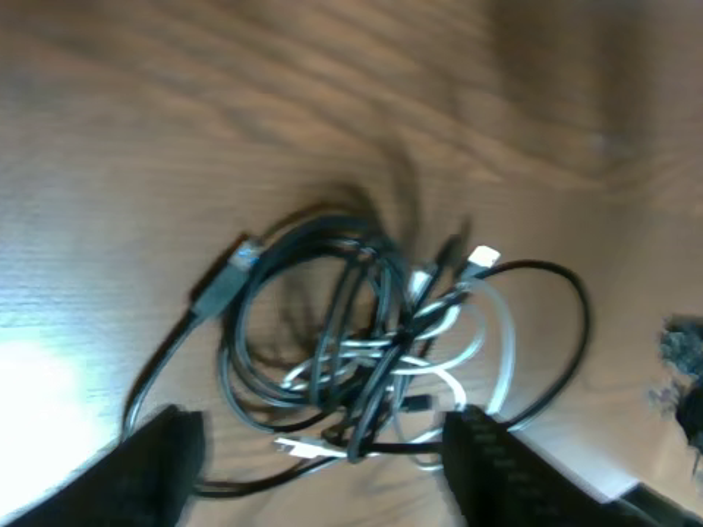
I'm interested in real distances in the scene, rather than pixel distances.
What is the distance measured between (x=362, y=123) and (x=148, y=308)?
137 mm

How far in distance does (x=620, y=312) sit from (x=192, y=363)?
1.589 ft

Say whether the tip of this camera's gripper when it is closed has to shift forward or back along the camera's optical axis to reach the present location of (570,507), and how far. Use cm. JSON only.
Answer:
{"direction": "back", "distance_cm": 3.5}

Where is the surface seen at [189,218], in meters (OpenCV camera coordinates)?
(-0.070, -0.019, 0.201)

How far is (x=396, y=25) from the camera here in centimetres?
23.7

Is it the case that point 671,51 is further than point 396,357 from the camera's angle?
Yes

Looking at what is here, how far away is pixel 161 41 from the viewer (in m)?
0.17

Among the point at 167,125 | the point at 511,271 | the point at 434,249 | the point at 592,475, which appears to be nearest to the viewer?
the point at 167,125

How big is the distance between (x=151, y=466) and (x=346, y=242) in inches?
7.58

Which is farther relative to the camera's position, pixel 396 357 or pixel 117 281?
pixel 396 357

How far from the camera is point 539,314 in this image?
0.42 m

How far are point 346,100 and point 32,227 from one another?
0.484 feet

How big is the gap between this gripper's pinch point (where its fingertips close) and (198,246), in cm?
13.5

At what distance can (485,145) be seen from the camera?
30.9 cm

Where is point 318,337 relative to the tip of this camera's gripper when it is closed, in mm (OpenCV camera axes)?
(-12, 7, 171)

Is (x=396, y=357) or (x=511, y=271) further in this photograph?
(x=511, y=271)

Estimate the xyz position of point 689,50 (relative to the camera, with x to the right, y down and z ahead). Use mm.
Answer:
(304, -193, 444)

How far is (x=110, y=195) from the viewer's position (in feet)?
0.58

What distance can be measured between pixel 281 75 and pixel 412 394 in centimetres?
23.4

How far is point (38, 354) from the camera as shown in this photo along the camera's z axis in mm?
179

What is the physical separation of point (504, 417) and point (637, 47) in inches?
12.99

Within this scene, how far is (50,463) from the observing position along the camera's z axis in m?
0.20

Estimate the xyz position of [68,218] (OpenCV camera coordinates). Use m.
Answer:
(-0.106, -0.017, 0.172)

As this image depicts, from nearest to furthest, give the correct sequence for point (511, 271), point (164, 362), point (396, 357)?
point (164, 362) < point (396, 357) < point (511, 271)

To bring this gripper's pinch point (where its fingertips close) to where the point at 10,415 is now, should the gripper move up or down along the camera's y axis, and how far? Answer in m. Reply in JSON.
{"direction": "down", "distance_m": 0.026}

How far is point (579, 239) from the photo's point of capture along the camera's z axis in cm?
42.5

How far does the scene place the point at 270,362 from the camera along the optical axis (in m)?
0.25
